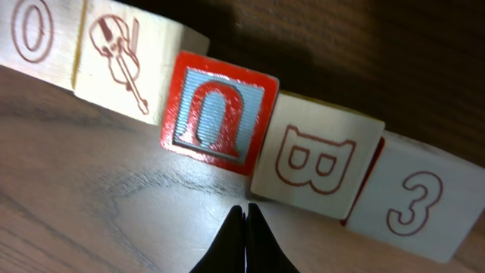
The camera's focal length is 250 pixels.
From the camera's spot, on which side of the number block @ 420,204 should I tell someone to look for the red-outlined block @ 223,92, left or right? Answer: Left.
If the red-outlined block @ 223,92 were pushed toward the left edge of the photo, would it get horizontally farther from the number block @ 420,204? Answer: Yes.
